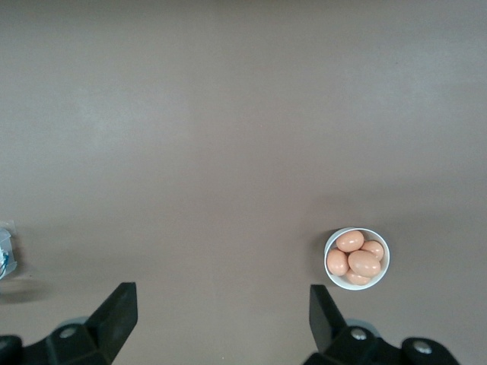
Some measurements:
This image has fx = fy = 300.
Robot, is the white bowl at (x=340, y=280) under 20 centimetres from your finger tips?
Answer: no
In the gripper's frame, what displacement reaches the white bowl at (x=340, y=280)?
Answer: right 19.0 centimetres; down 16.4 centimetres; forward 36.1 centimetres
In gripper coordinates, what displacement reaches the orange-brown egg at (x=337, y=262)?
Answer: right 18.0 centimetres; down 12.4 centimetres; forward 35.1 centimetres
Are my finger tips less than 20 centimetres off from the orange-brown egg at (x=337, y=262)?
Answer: no
